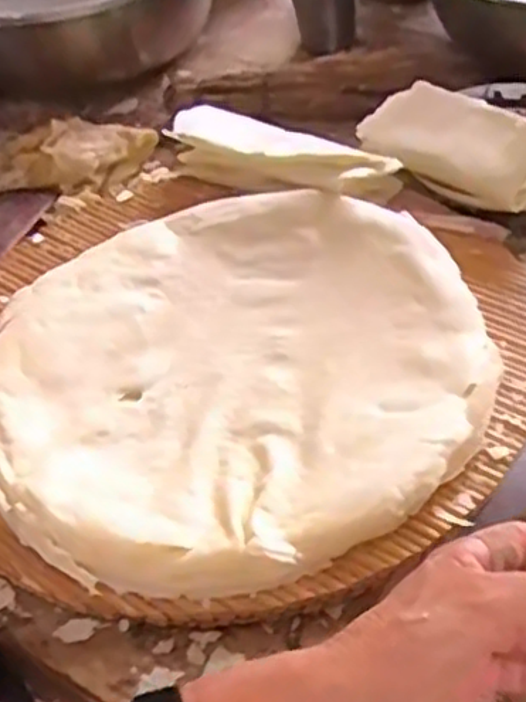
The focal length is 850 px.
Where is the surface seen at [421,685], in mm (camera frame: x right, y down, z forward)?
(63, 133, 322)

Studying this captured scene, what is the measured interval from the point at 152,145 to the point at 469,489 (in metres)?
0.482

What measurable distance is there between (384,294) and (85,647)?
296mm

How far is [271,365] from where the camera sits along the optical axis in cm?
56.4

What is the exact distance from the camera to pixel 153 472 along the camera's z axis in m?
0.503

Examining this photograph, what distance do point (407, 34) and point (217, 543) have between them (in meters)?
0.684

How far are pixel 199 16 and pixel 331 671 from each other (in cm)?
77.2

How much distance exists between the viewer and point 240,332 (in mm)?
592

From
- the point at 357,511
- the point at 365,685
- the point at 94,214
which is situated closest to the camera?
the point at 365,685

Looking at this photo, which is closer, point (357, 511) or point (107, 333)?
point (357, 511)

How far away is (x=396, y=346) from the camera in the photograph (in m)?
0.549

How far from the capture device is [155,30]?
0.900 metres

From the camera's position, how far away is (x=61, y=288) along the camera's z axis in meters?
0.626

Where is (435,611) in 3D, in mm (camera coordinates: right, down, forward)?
(71, 107, 335)

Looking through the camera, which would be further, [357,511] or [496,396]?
[496,396]

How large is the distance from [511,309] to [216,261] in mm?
217

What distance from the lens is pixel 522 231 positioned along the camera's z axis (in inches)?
26.41

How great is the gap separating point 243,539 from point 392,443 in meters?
0.105

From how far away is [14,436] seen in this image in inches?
21.06

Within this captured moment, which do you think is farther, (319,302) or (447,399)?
(319,302)

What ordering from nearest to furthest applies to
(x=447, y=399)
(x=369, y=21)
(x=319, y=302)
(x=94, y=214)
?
(x=447, y=399)
(x=319, y=302)
(x=94, y=214)
(x=369, y=21)

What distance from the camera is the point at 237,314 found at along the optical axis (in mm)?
606

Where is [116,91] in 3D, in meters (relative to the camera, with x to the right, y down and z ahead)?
(-0.147, -0.263, 0.933)
